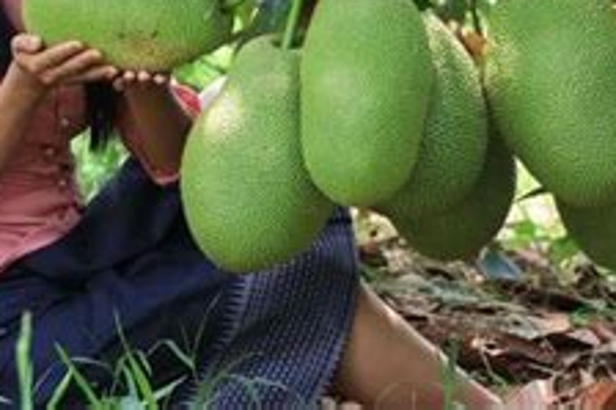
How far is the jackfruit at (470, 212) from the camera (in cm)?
193.0
